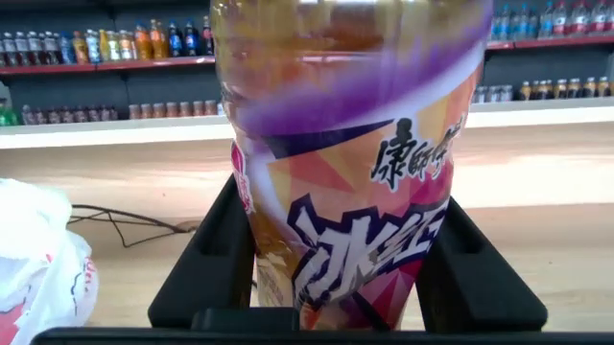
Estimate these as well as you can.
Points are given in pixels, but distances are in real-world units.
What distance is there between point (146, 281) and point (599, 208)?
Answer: About 26.1 inches, straight-line.
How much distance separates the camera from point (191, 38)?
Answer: 64.3 inches from the camera.
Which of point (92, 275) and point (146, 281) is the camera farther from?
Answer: Point (146, 281), by depth.
